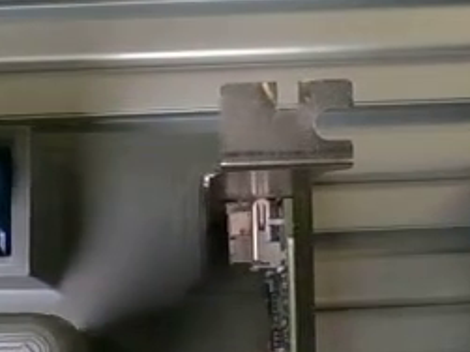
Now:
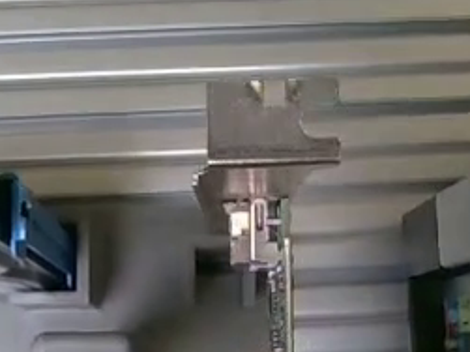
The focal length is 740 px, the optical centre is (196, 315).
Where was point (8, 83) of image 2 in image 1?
out of view
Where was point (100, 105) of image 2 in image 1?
out of view
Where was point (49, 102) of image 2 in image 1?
out of view
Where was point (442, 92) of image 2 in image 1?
out of view
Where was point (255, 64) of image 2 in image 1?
out of view
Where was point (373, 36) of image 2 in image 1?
out of view
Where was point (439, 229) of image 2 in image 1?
out of view
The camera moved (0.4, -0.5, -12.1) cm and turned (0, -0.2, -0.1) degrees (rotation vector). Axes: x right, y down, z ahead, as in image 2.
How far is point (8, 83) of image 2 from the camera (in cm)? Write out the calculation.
Match in image 1: out of view, so can't triangulate
Estimated depth ~ 35.4 cm
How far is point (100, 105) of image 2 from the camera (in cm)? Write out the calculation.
Match in image 1: out of view, so can't triangulate
Estimated depth ~ 35.5 cm
